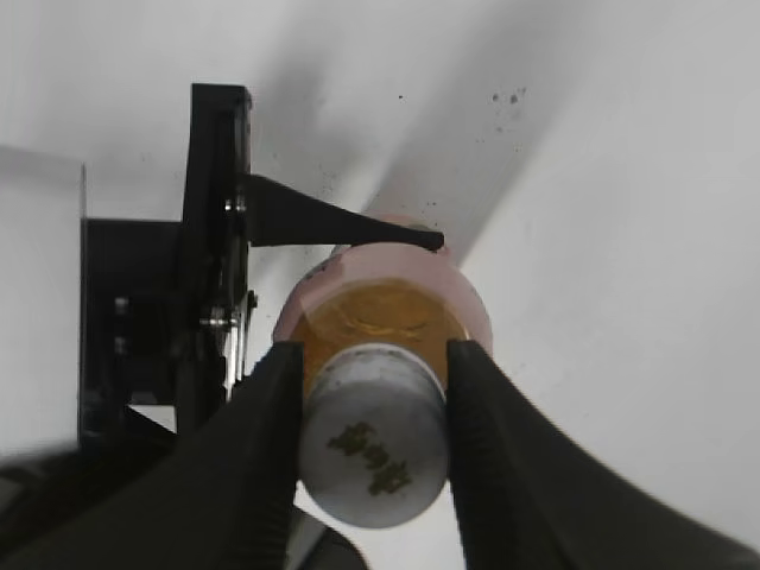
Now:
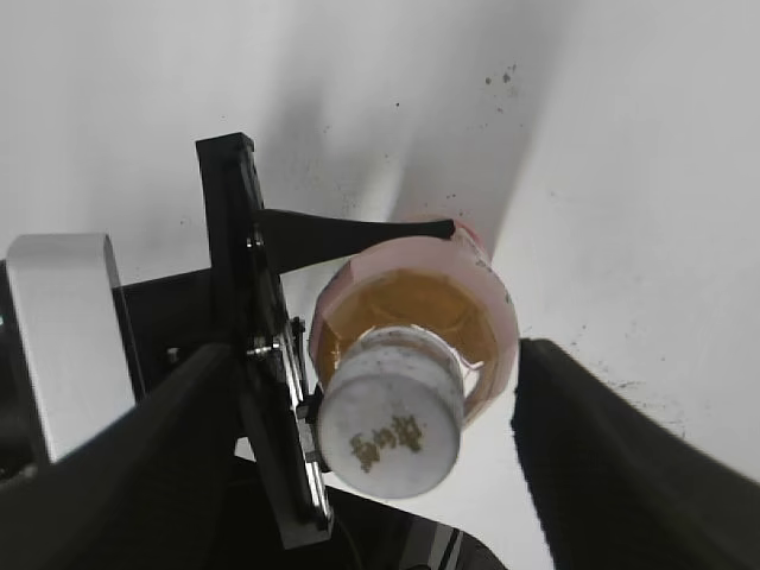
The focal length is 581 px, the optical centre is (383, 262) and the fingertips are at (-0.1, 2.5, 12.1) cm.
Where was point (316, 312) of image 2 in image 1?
[291, 299]
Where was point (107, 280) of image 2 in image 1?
[78, 217]
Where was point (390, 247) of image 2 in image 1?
[383, 250]
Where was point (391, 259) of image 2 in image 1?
[385, 264]
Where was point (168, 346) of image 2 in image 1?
[117, 295]
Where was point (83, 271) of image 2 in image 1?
[54, 201]
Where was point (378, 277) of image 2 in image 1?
[371, 282]
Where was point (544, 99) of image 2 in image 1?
[544, 129]
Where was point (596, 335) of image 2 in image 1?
[537, 374]
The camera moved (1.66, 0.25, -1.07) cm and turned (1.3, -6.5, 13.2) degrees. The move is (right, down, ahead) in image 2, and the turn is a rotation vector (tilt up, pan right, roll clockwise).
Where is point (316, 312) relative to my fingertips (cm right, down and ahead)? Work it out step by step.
Same point in image 1: (291, 299)
Lens distortion: small
With the camera's turn undone = (291, 299) rotated by (-1.3, 6.5, -13.2) degrees = (369, 324)
Disparity in x = 369 - 316 = 53 px
Pixels from centre = 369 - 383 = -14 px
Depth = (focal length × move right - pixels from centre × move ahead) / disparity = (581 × 1.66 - (-14) × (-1.07)) / 53 = (964.46 - 14.98) / 53 = 949.48 / 53 = 17.9 cm
Right of the camera = (x - centre x) × depth / focal length = (316 - 383) × 17.9 / 581 = -2.1 cm
Down from the camera = (y - centre y) × depth / focal length = (312 - 262) × 17.9 / 581 = 1.5 cm
From the fingertips = (right, down, depth) - fingertips = (-2.1, 1.5, 17.9) - (-0.1, 2.5, 12.1) = (-2.0, -1.0, 5.8) cm
Between the fingers? no
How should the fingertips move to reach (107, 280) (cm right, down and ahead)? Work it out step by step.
Same point in image 1: (78, 217)
Lens distortion: small
With the camera's turn undone = (78, 217) rotated by (-1.3, 6.5, -13.2) degrees = (157, 292)
Disparity in x = 157 - 107 = 50 px
Pixels from centre = 157 - 383 = -226 px
Depth = (focal length × move right - pixels from centre × move ahead) / disparity = (581 × 1.66 - (-226) × (-1.07)) / 50 = (964.46 - 241.82) / 50 = 722.64 / 50 = 14.5 cm
Right of the camera = (x - centre x) × depth / focal length = (107 - 383) × 14.5 / 581 = -6.9 cm
Down from the camera = (y - centre y) × depth / focal length = (280 - 262) × 14.5 / 581 = 0.4 cm
From the fingertips = (right, down, depth) - fingertips = (-6.9, 0.4, 14.5) - (-0.1, 2.5, 12.1) = (-6.8, -2.1, 2.4) cm
Between the fingers? no
